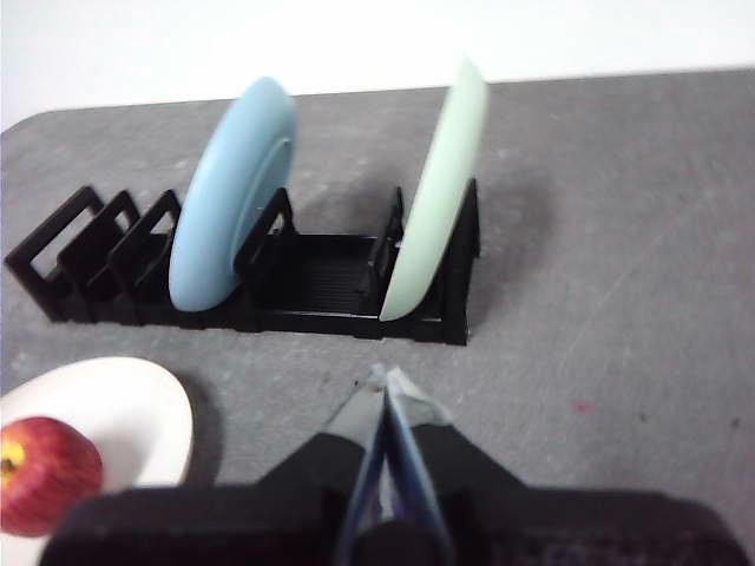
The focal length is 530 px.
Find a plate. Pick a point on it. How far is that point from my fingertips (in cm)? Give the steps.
Where the fingertips would meet: at (386, 383), depth: about 13.4 cm
Plate: at (244, 164), depth: about 35.6 cm
Forward = object depth - fingertip depth = 35.6 - 13.4 = 22.2 cm
Right of the fingertips: about -9.5 cm
Down from the fingertips: about -10.4 cm
Straight-line distance = sqrt(forward^2 + right^2 + down^2) = sqrt(22.2^2 + (-9.5)^2 + (-10.4)^2) = 26.3 cm
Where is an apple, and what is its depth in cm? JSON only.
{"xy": [51, 465], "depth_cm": 32.4}
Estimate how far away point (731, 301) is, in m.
0.400
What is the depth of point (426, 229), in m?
0.311
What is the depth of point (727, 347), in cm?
37.2
